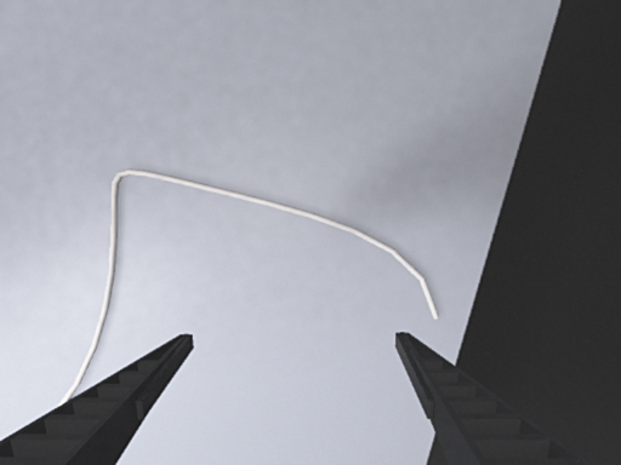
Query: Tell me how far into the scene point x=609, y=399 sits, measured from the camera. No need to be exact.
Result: 39 cm
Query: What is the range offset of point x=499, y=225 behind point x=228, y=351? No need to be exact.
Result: 45 cm
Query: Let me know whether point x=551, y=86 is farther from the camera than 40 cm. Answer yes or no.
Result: yes
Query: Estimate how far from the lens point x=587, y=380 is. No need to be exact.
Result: 42 cm
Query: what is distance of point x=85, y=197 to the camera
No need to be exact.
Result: 20 cm
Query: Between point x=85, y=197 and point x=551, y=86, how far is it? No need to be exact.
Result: 75 cm
